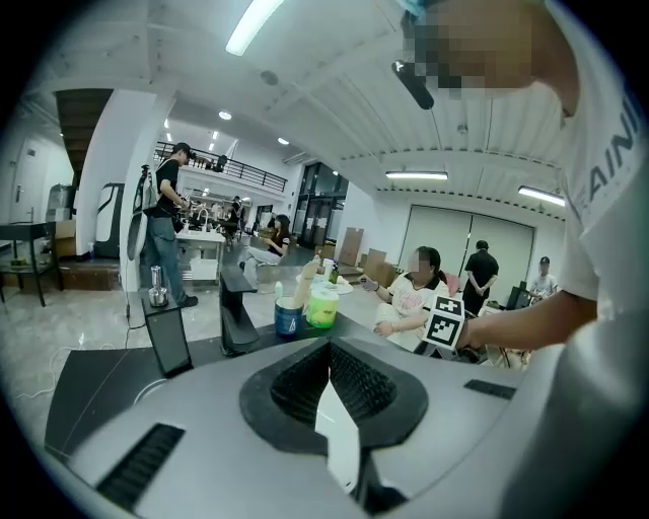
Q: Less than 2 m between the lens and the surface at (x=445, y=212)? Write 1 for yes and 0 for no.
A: 0
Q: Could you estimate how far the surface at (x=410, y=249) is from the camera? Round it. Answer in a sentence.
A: Judging by eye, the surface at (x=410, y=249) is 4.1 m from the camera.
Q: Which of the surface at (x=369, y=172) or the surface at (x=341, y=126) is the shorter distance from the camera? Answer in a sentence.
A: Between the surface at (x=369, y=172) and the surface at (x=341, y=126), the lens is nearest to the surface at (x=341, y=126).
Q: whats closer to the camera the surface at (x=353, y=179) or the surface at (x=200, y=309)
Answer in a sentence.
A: Measured from the camera, the closer of the surface at (x=353, y=179) and the surface at (x=200, y=309) is the surface at (x=200, y=309).
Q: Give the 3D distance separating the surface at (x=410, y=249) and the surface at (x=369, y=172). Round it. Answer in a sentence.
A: The segment joining the surface at (x=410, y=249) and the surface at (x=369, y=172) has a length of 2.4 m.
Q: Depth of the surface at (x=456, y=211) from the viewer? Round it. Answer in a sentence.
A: The surface at (x=456, y=211) sits 3.2 m from the camera.
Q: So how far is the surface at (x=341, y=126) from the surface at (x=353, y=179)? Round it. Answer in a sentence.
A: The actual distance between the surface at (x=341, y=126) and the surface at (x=353, y=179) is close to 1.8 m.
